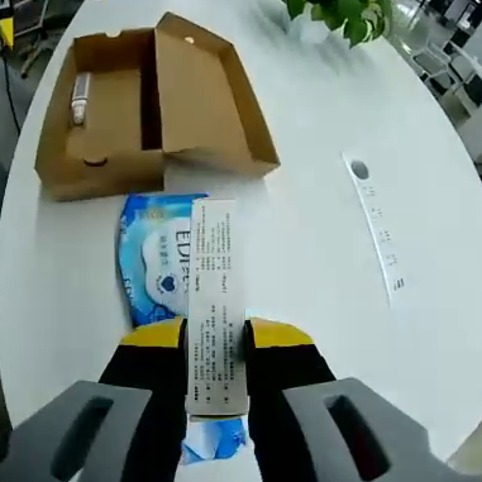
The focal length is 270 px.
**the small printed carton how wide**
~2.6 centimetres

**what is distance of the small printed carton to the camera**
~12.0 centimetres

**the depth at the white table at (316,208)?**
~38.1 centimetres

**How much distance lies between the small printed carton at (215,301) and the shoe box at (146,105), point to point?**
~38.3 centimetres

